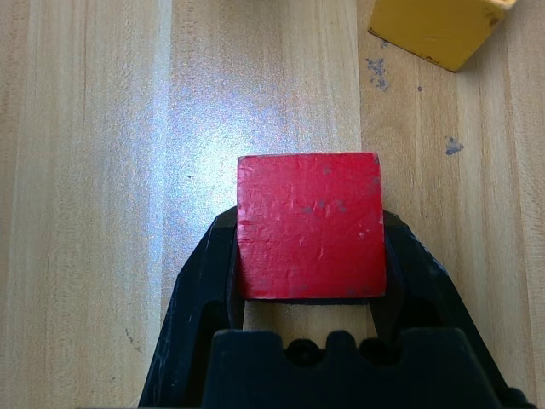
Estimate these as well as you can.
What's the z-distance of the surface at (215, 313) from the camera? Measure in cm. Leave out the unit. 7.8
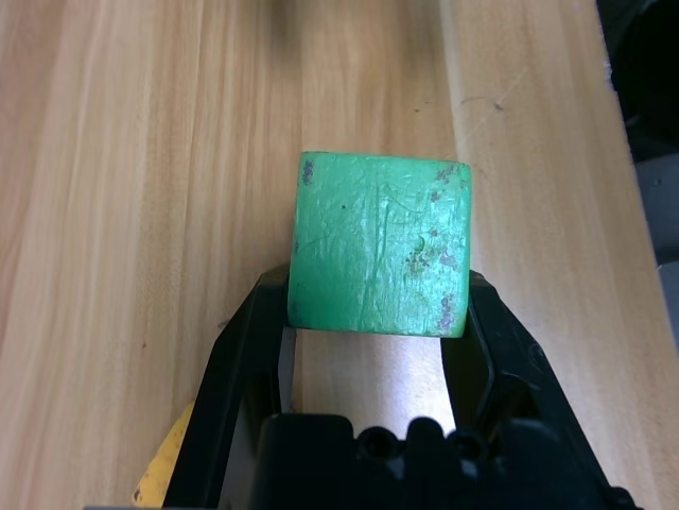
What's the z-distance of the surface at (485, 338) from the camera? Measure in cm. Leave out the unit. 8.5
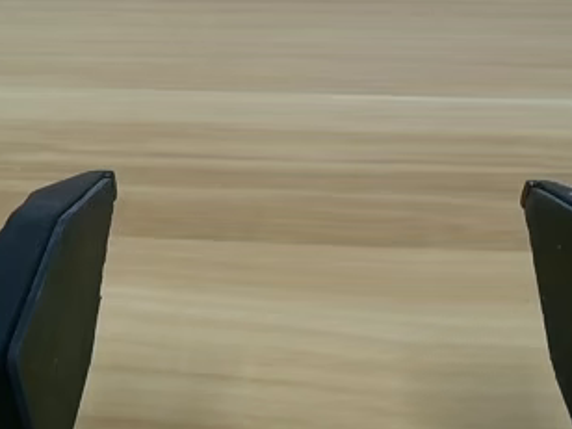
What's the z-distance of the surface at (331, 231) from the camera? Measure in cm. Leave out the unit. 22.2
